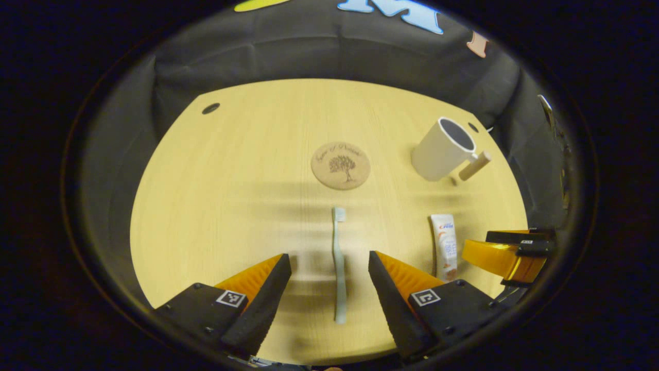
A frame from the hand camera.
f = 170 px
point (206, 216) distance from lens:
21.1cm
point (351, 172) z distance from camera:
26.9cm
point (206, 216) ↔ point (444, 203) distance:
42.3cm
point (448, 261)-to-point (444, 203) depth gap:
7.5cm
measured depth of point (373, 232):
23.0cm
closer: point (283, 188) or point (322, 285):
Point (322, 285)
